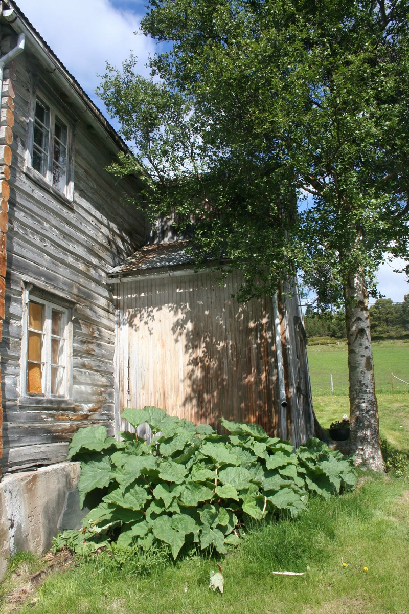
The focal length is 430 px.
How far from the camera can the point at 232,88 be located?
263 inches

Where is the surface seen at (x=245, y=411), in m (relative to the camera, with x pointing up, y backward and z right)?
(-1.73, -7.07, 0.68)

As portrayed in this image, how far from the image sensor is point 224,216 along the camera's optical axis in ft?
25.3

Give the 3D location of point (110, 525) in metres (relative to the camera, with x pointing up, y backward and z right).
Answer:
(-2.50, -4.89, -1.08)

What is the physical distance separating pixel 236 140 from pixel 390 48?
3442mm

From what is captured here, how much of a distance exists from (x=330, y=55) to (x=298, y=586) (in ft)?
25.4

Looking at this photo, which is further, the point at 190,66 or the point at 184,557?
the point at 190,66

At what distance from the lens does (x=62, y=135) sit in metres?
7.05

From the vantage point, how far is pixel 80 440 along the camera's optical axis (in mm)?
5445

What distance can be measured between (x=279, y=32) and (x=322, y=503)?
6.91 m

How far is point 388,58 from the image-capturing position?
762 cm

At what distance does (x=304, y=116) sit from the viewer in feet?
20.0

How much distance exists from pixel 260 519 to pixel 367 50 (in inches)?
295

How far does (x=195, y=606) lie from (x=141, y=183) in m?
8.42

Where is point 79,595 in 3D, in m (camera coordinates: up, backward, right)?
(-2.58, -3.82, -1.12)

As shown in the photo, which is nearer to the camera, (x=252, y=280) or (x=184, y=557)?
(x=184, y=557)

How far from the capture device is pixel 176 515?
4340mm

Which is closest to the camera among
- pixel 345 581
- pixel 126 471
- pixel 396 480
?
pixel 345 581

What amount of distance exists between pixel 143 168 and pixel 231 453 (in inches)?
225

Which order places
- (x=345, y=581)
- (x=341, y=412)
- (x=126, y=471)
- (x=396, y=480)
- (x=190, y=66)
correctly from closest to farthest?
(x=345, y=581) < (x=126, y=471) < (x=396, y=480) < (x=190, y=66) < (x=341, y=412)

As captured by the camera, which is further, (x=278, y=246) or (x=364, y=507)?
(x=278, y=246)

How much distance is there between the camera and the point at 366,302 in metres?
7.48

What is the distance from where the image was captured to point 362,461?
688 cm
